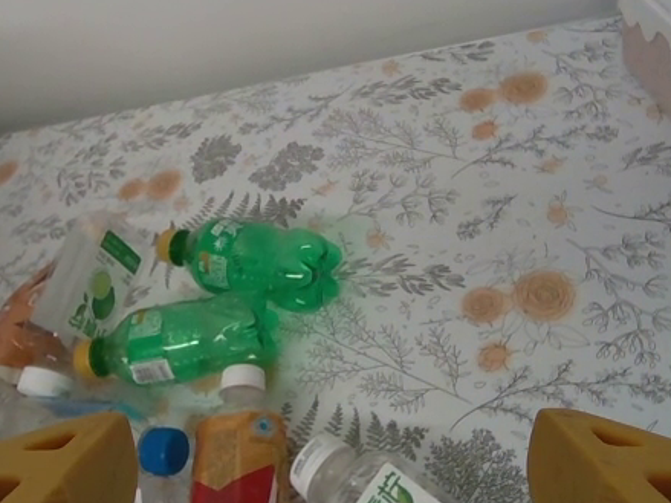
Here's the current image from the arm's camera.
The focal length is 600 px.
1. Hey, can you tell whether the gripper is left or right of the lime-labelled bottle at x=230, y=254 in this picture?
Right
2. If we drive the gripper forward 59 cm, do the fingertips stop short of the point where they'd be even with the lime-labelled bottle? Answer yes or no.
No
